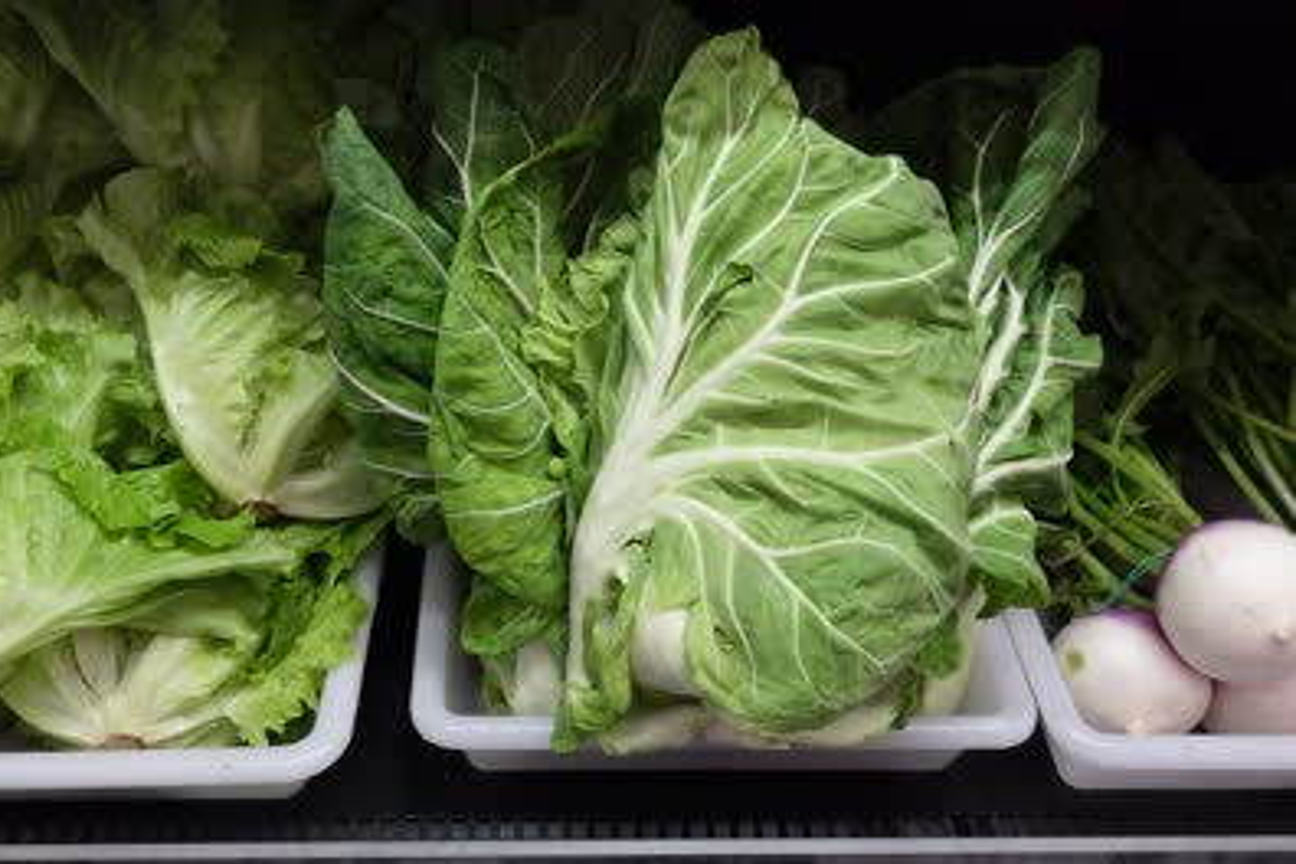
Q: What is the distance between the camera and the collard green leaf seen at column 774, row 420?
A: About 90.5 cm.
Q: How wide must the gripper open to fit around the collard green leaf seen at column 774, row 420?
A: About 19.7 cm.
Q: Figure out the length of the collard green leaf seen at column 774, row 420.
A: About 29.8 cm.
Q: Along the viewing direction, how far away is the white plastic tray seen at column 531, row 738?
A: About 98.4 cm.
Q: In this image, is the white turnip seen at column 1130, row 675 narrower than 4 cm? (yes/no)
A: No.
